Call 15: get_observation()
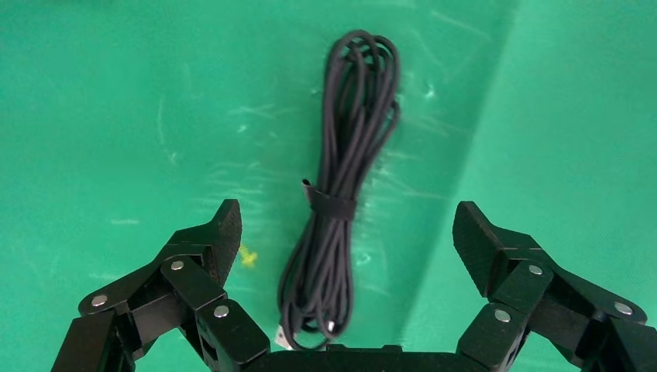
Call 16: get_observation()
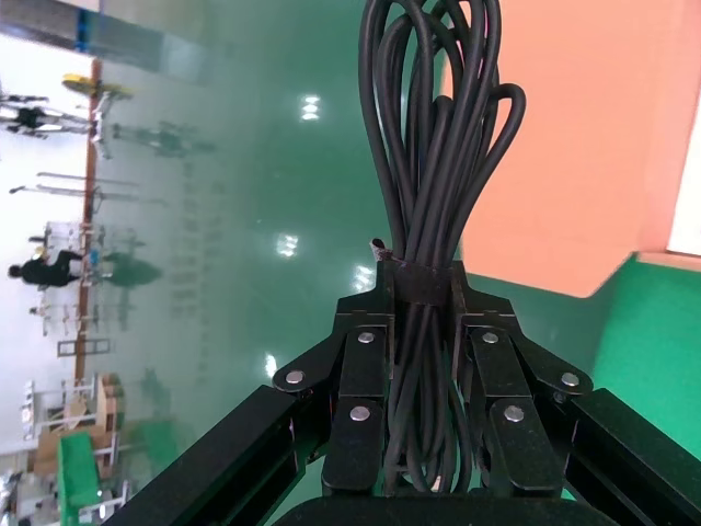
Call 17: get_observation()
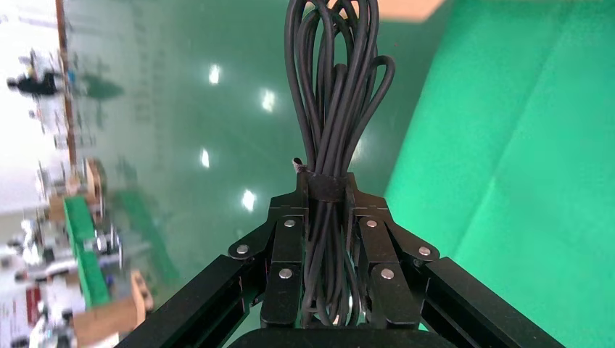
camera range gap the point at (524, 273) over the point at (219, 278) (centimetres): 24
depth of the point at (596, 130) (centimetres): 27
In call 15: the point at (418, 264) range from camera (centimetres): 22
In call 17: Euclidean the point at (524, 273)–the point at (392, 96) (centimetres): 25
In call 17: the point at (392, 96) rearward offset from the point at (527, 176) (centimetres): 9
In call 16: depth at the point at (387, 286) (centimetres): 15
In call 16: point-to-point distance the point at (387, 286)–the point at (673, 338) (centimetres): 32
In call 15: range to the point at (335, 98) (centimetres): 19
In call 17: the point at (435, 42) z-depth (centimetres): 35
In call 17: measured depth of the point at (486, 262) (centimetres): 36
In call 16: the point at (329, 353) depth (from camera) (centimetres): 12
